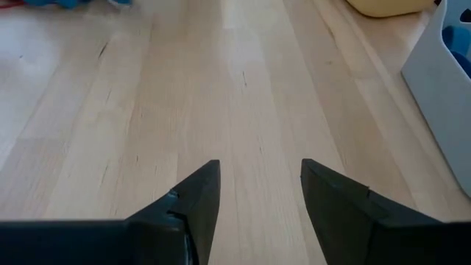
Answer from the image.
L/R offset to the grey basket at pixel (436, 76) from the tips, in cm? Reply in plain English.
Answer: For the grey basket at pixel (436, 76): 17.6 centimeters to the right.
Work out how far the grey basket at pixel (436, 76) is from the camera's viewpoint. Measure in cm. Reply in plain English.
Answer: Approximately 22.0 centimeters.
